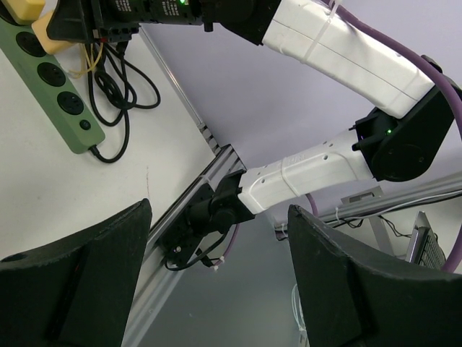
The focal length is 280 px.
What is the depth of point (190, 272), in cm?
52.0
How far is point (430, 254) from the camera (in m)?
0.578
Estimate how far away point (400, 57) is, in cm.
28.9
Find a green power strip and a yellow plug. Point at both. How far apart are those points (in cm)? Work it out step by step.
Green power strip: pixel (56, 95), depth ≈ 39.2 cm
Yellow plug: pixel (23, 14), depth ≈ 36.2 cm
Gap across the image ≈ 10.0 cm
Depth gap = 39.2 − 36.2 = 3.0 cm
Straight-line distance = √(gap across the image² + depth gap²) = √(10.0² + 3.0²) = 10.4 cm
